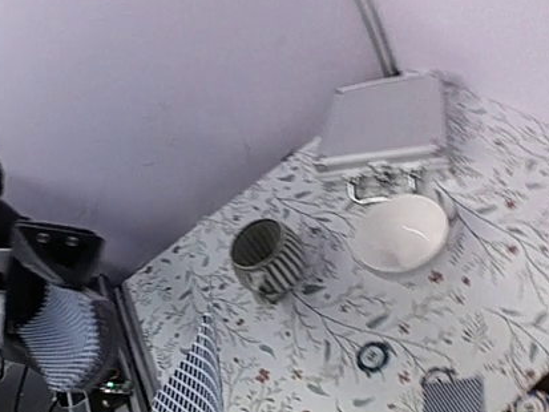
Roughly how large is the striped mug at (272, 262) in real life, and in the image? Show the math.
Real size ≈ 10.8 cm
Opposite edges: (241, 231), (294, 285)
Apparent size = √((294 - 241)² + (285 - 231)²) = 76 px
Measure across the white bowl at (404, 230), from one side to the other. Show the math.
Real size ≈ 9.1 cm
Opposite edges: (387, 201), (414, 268)
Apparent size = √((414 - 387)² + (268 - 201)²) = 72 px
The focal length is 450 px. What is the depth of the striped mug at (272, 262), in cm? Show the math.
Distance = focal length · real size / apparent size = 450 · 10.8 / 76 = 63.9 cm
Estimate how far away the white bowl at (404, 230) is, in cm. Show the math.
Distance = focal length · real size / apparent size = 450 · 9.1 / 72 = 56.9 cm
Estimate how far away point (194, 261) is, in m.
0.771
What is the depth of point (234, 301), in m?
0.663
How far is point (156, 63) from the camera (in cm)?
71.9
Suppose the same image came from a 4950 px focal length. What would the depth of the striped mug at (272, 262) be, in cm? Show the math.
Distance = focal length · real size / apparent size = 4950 · 10.8 / 76 = 703.4 cm
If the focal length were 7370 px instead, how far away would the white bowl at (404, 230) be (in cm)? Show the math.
Distance = focal length · real size / apparent size = 7370 · 9.1 / 72 = 931.5 cm
